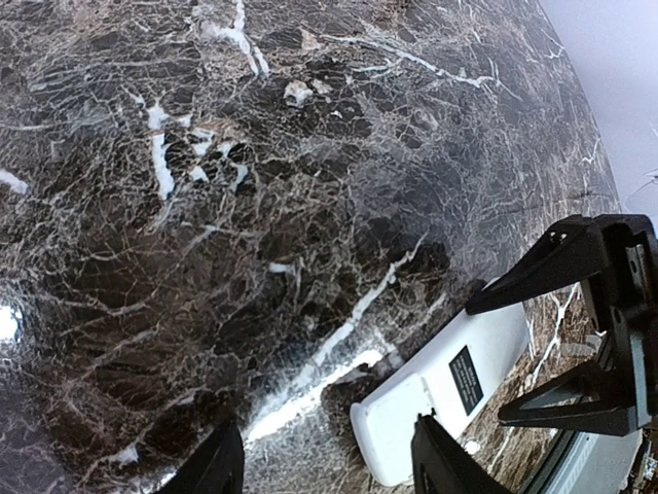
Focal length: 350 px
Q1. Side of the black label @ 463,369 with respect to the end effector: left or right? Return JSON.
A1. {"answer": "right"}

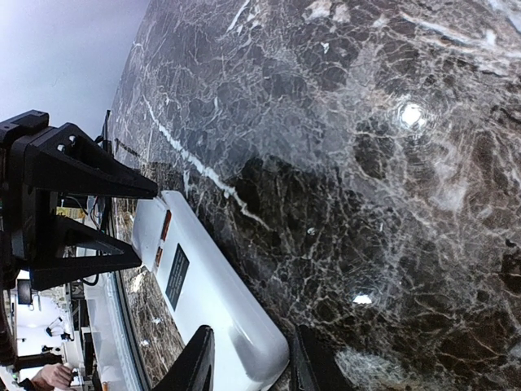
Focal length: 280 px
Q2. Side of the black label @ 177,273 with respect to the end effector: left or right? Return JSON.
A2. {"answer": "left"}

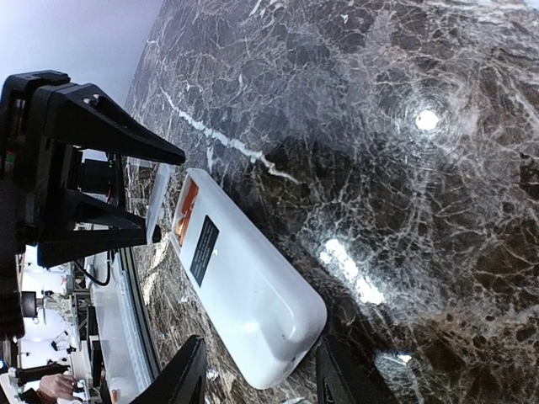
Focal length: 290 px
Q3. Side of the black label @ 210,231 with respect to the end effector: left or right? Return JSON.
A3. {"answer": "left"}

